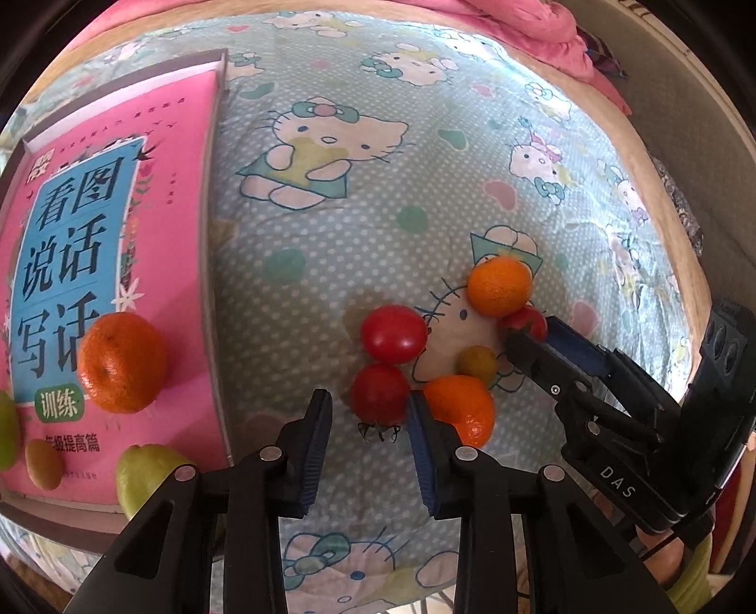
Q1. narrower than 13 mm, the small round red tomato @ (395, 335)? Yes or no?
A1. No.

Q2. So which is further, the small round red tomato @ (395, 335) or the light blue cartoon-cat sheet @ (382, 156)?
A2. The light blue cartoon-cat sheet.

